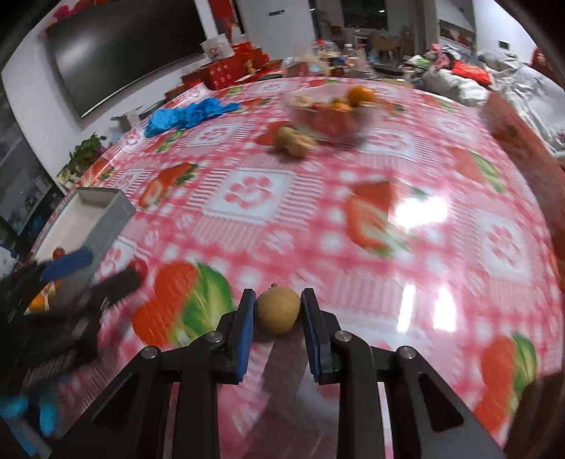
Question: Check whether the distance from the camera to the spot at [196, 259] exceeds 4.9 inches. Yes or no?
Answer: yes

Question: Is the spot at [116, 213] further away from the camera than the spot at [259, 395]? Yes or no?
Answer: yes

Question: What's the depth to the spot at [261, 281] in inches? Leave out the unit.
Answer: 5.7

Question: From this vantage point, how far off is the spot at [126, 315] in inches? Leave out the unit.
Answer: 5.7

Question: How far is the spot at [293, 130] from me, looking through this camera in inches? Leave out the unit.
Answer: 8.1

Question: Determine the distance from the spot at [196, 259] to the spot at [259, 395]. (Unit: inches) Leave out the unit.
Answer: 4.4

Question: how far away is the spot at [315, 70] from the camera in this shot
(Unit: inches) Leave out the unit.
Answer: 21.3

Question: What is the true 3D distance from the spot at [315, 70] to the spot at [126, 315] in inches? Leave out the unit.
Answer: 30.7

